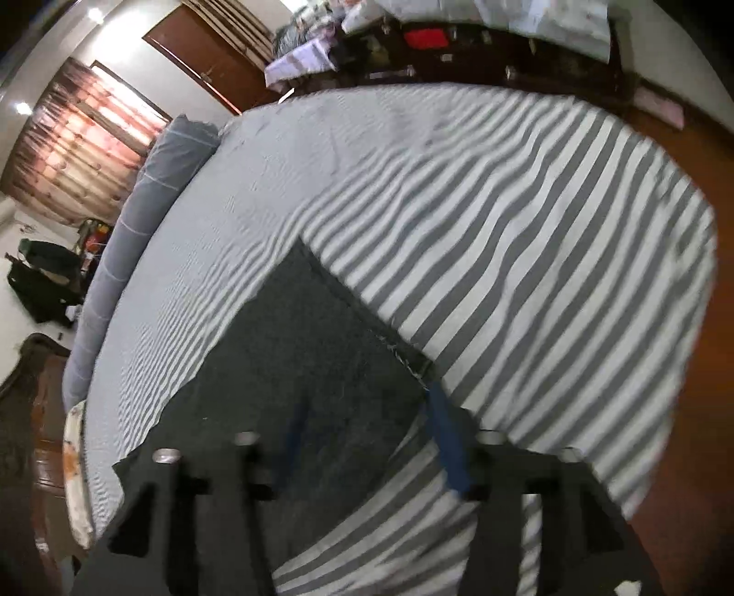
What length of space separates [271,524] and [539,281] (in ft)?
0.766

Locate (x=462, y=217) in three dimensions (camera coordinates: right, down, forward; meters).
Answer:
(0.065, -0.064, 0.173)

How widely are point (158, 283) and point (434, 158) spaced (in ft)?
1.894

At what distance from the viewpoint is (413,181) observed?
20.9cm

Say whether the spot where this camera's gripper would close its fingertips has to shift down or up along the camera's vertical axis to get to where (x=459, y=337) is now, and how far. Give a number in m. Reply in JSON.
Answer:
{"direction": "up", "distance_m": 0.023}

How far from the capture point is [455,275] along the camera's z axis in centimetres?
16.1

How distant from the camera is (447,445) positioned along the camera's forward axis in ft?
0.274

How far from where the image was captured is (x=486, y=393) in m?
0.127

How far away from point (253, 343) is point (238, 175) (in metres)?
0.401

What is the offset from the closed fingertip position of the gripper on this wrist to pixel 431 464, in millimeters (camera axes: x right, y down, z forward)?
(33, 40, -4)

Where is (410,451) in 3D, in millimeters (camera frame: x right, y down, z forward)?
(24, 73, 133)

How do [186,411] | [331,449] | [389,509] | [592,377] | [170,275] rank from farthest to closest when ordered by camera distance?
[170,275] → [186,411] → [331,449] → [389,509] → [592,377]

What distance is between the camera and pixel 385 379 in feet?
0.514

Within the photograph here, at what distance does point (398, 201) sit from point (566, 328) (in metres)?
0.152

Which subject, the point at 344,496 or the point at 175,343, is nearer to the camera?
the point at 344,496

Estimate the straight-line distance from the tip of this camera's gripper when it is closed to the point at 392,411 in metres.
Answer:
0.029

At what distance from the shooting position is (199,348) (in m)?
0.279

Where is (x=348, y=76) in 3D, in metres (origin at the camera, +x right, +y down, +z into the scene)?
(-0.105, -1.581, 1.398)

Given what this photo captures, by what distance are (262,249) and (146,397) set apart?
12.41 inches

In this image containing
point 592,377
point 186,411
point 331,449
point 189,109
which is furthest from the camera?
point 189,109

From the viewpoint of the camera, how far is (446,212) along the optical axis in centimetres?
18.1

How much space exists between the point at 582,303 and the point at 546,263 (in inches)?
1.22

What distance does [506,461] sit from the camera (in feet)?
0.218

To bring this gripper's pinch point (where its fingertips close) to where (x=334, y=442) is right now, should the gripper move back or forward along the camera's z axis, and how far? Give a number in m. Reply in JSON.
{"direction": "forward", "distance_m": 0.027}

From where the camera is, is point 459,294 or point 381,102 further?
point 381,102

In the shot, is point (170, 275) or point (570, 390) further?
point (170, 275)

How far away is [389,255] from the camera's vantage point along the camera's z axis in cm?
19.1
